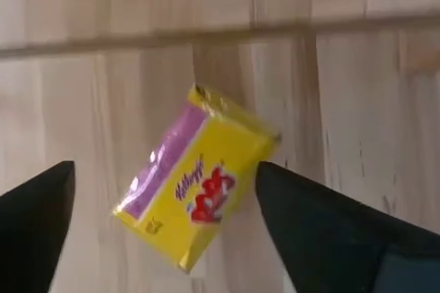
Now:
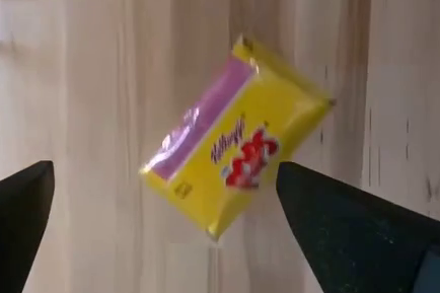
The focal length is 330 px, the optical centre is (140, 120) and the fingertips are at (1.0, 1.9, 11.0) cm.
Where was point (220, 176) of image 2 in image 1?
[185, 212]
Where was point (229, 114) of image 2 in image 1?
[189, 154]
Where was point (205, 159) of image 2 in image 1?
[170, 197]
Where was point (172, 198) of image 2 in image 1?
[144, 235]
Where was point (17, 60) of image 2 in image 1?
out of view
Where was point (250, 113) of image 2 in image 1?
[208, 152]
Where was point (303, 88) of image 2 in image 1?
[251, 127]
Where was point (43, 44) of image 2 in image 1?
[20, 90]
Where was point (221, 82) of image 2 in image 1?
[180, 126]
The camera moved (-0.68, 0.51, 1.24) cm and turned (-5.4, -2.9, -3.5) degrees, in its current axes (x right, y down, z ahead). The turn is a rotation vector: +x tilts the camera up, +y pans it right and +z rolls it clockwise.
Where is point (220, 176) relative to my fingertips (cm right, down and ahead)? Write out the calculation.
Match in image 1: (185, 212)
Lens distortion: small
With the camera's turn undone = (185, 212) rotated by (5.4, 2.9, 3.5) degrees = (196, 183)
Parallax in x = 196 - 220 = -24 px
Pixels from centre = 196 - 140 = 56 px
Depth = (focal length * move right - pixels from centre * move ahead) / parallax = (330 * (-0.68) - 56 * 1.24) / (-24) = (-224.4 - 69.44) / (-24) = -293.84 / (-24) = 12.2 cm
Right of the camera = (x - centre x) * depth / focal length = (220 - 140) * 12.2 / 330 = 3.0 cm
Down from the camera = (y - centre y) * depth / focal length = (176 - 120) * 12.2 / 330 = 2.1 cm
Offset = (right, down, depth) - fingertips = (3.0, 2.1, 12.2) - (1.0, 1.9, 11.0) = (2.0, 0.2, 1.2) cm
Would the fingertips close on that exact spot? maybe
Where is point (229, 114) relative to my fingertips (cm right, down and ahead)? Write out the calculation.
Match in image 1: (189, 154)
Lens distortion: small
With the camera's turn undone = (189, 154) rotated by (5.4, 2.9, 3.5) degrees = (205, 126)
Parallax in x = 205 - 229 = -24 px
Pixels from centre = 205 - 140 = 65 px
Depth = (focal length * move right - pixels from centre * move ahead) / parallax = (330 * (-0.68) - 65 * 1.24) / (-24) = (-224.4 - 80.6) / (-24) = -305 / (-24) = 12.7 cm
Right of the camera = (x - centre x) * depth / focal length = (229 - 140) * 12.7 / 330 = 3.4 cm
Down from the camera = (y - centre y) * depth / focal length = (114 - 120) * 12.7 / 330 = -0.2 cm
Offset = (right, down, depth) - fingertips = (3.4, -0.2, 12.7) - (1.0, 1.9, 11.0) = (2.4, -2.1, 1.7) cm
Would the fingertips close on that exact spot? no
